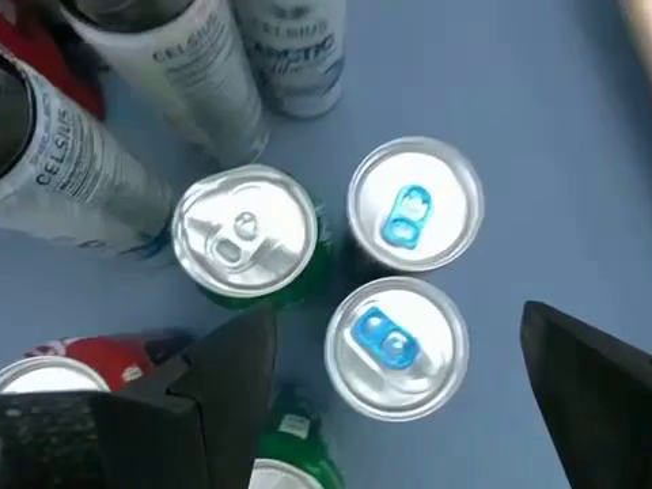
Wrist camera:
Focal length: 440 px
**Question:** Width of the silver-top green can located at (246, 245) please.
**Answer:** Around 53 millimetres across.

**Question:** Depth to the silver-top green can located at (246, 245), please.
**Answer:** 162 millimetres from the camera.

